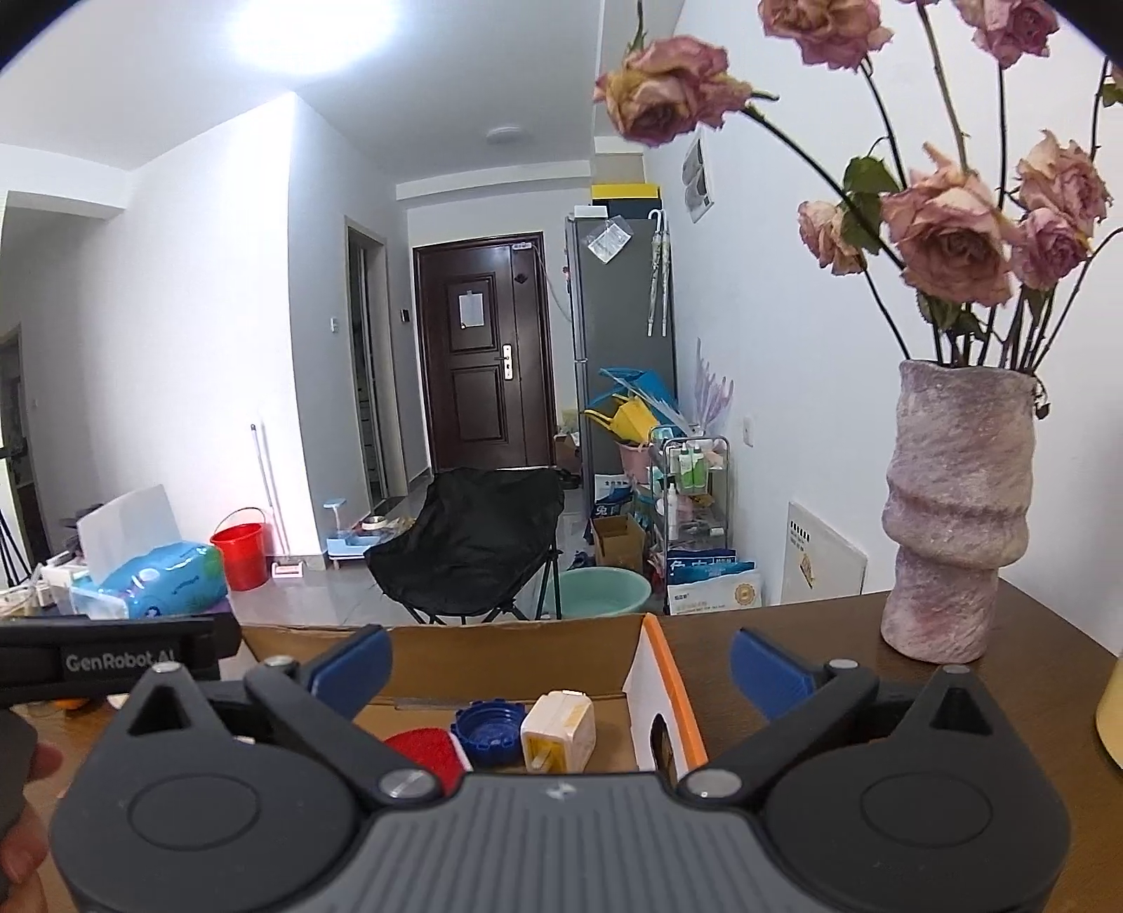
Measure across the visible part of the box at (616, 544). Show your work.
Real size ≈ 20.4 cm
Opposite edges: (595, 544), (644, 544)
Apparent size = 644 − 595 = 49 px
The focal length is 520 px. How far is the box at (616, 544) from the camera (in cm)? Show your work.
Distance = focal length × real size ÷ apparent size = 520 × 20.4 ÷ 49 = 216.5 cm
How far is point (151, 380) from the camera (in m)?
2.30
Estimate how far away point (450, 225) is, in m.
4.04
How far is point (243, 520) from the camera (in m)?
2.53
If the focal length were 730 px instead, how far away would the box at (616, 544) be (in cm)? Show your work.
Distance = focal length × real size ÷ apparent size = 730 × 20.4 ÷ 49 = 303.9 cm
